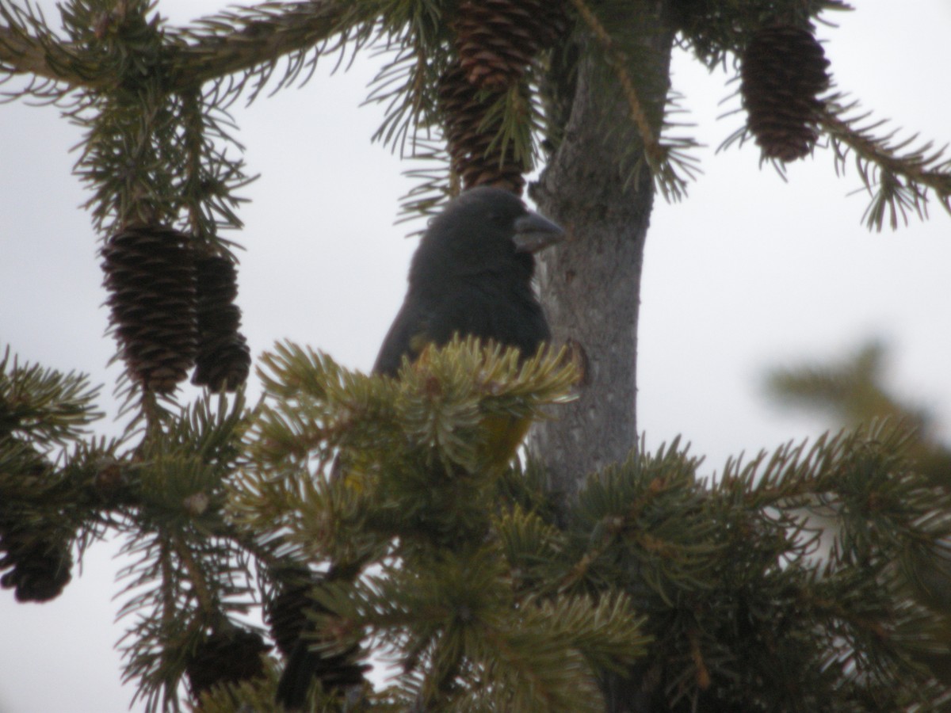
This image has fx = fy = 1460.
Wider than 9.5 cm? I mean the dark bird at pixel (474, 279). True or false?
False

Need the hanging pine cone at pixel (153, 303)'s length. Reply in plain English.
Measured end to end, the hanging pine cone at pixel (153, 303) is approximately 5.3 cm.

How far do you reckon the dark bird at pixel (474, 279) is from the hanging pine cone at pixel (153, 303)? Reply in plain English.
The distance separating the dark bird at pixel (474, 279) and the hanging pine cone at pixel (153, 303) is roughly 20.6 cm.

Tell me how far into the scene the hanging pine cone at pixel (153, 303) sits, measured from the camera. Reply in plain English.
The range from the camera to the hanging pine cone at pixel (153, 303) is 46.8 cm.

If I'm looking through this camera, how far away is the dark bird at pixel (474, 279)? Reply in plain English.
From the viewpoint of this photo, the dark bird at pixel (474, 279) is 64.6 cm away.

